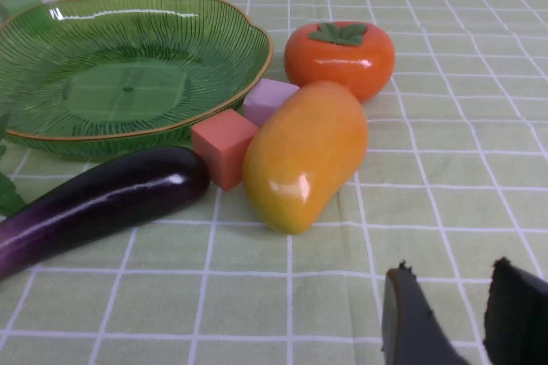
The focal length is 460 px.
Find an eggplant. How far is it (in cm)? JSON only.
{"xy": [146, 184], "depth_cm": 26.9}
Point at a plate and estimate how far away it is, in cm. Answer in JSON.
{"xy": [106, 71], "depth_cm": 42.6}
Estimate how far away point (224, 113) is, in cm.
31.9
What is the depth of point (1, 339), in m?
0.234
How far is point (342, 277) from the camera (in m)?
0.264
